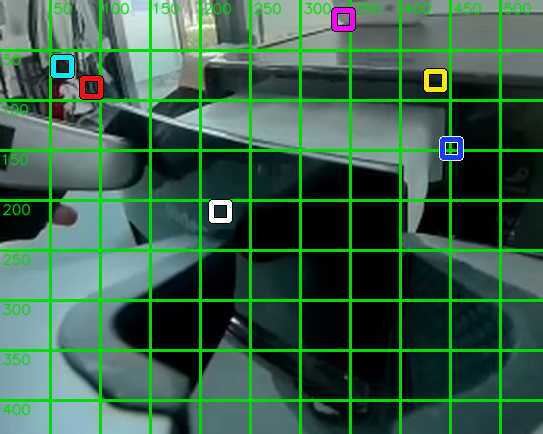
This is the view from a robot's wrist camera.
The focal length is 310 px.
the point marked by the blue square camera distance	14.2 cm
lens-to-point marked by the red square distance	240.4 cm
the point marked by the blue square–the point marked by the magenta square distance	32.8 cm
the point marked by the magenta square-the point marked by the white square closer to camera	the point marked by the white square
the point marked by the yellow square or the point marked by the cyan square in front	the point marked by the yellow square
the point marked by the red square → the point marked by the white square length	296.6 cm
